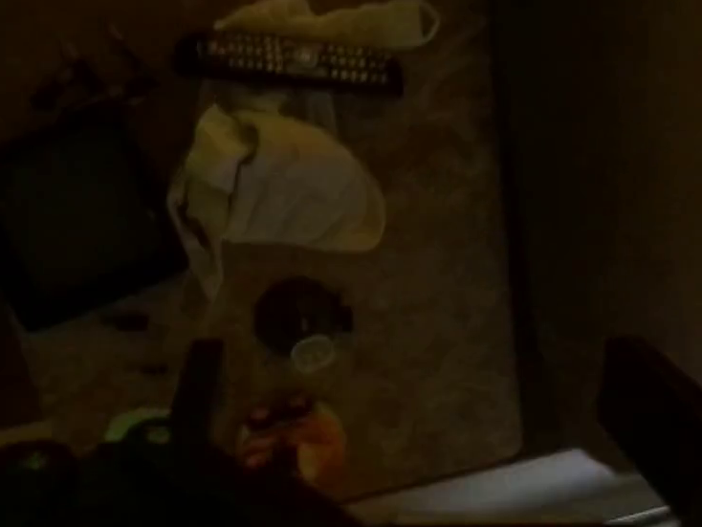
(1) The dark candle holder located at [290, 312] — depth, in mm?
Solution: 744 millimetres
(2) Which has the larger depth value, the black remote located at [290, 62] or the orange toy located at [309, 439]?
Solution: the orange toy
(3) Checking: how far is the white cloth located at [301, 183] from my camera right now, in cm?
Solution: 65.2 centimetres
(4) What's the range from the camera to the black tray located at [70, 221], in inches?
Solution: 27.2 inches
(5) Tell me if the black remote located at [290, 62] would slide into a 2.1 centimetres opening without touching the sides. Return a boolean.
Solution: false
